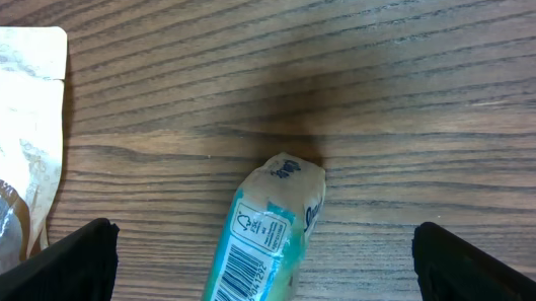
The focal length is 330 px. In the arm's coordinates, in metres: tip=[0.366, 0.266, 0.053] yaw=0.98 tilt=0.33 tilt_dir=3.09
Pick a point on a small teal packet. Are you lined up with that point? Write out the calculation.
Small teal packet: pixel (268, 230)
Spot straight below the gripper: (276, 229)
Error right in the image ≈ -0.002 m
Error up in the image ≈ -0.001 m
Image right, in the arm's axes = (cos(yaw), sin(yaw)) = (cos(0.98), sin(0.98)) = (0.557, 0.830)
Image up, in the arm's axes = (-sin(yaw), cos(yaw)) = (-0.830, 0.557)
Move = error right * image right + error up * image up = -0.002 * (0.557, 0.830) + (-0.001) * (-0.830, 0.557) = (0.000, -0.002) m
Target = tip + move = (0.366, 0.266) + (0.000, -0.002) = (0.366, 0.264) m
Length of the move = sqrt(0.000^2 + (-0.002)^2) = 0.002 m
Lined up (within 0.02 m)? 0.002 < 0.02, so yes
